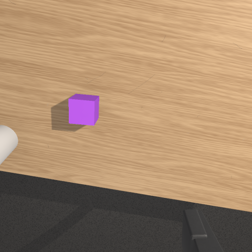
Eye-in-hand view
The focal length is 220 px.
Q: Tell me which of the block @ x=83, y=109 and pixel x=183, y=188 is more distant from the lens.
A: It would be pixel x=183, y=188.
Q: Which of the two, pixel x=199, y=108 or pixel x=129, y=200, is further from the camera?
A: Looks like pixel x=129, y=200.
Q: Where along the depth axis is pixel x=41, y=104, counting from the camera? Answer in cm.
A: Around 37.9 cm.
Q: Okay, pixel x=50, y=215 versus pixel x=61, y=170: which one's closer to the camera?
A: It looks like pixel x=61, y=170 is nearer.
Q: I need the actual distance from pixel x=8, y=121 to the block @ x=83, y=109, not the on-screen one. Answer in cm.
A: Somewhere around 15.6 cm.
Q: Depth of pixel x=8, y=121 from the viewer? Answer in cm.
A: Around 39.3 cm.
